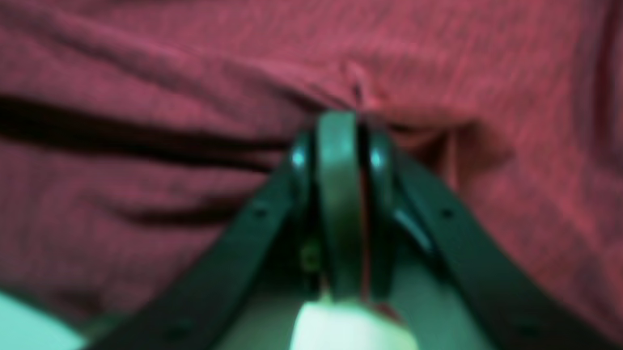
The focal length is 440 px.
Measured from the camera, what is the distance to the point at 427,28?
16.2cm

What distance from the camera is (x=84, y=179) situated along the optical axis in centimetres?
16.7

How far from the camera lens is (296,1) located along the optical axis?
0.17 meters

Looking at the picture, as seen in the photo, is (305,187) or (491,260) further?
(305,187)

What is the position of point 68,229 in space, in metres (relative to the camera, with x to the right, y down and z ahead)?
(-0.082, 0.019, 0.161)

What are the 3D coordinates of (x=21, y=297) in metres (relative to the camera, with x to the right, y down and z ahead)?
(-0.101, 0.043, 0.166)

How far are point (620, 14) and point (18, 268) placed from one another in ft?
0.77

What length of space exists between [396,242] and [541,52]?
117 mm

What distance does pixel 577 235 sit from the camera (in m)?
0.14

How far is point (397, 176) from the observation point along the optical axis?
9.4 centimetres

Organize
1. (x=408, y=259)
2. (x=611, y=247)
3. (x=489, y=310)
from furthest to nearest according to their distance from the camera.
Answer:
1. (x=611, y=247)
2. (x=408, y=259)
3. (x=489, y=310)

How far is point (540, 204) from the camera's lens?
0.457 feet

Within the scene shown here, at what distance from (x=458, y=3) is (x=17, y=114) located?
169 mm

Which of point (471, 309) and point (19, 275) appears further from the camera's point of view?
point (19, 275)

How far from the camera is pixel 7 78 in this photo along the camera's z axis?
0.568 feet

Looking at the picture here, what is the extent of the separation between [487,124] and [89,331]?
15.1 centimetres

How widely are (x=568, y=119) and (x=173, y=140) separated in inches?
5.67

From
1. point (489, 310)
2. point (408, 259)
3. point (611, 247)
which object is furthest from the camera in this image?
point (611, 247)

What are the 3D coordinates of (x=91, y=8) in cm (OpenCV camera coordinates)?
(-9.1, -7.0, 19.6)

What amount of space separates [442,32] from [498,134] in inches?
1.77

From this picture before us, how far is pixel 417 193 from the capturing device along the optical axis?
0.09m

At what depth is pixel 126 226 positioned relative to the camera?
160 mm

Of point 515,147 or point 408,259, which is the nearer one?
point 408,259
